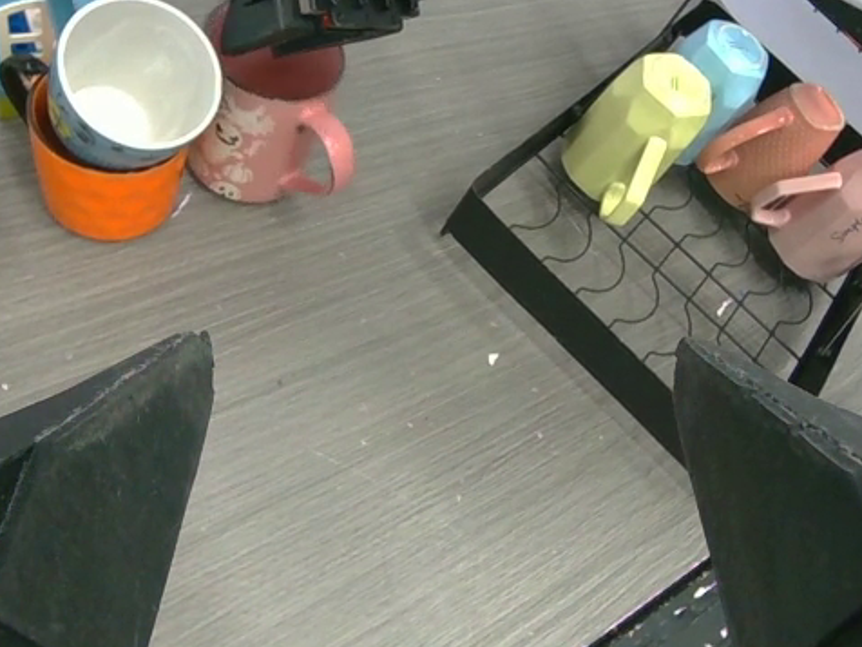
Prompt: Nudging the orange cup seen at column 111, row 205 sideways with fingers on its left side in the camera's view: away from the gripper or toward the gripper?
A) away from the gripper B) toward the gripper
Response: B)

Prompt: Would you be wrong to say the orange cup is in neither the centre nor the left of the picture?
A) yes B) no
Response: A)

